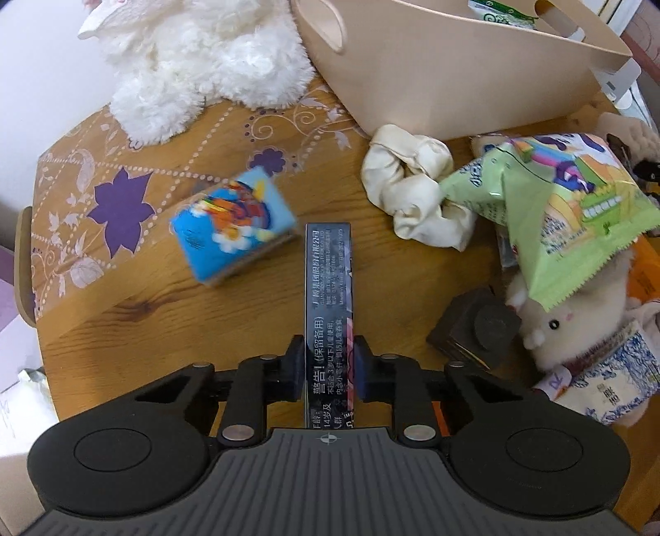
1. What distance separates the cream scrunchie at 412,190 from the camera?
About 155 millimeters.
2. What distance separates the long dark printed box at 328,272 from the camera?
About 137 millimeters.
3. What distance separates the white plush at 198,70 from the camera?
About 167 millimeters.
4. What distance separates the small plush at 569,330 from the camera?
About 121 millimeters.
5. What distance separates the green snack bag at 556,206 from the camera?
About 98 millimeters.
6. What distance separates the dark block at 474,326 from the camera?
About 131 millimeters.
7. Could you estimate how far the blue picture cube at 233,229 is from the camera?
About 164 millimeters.
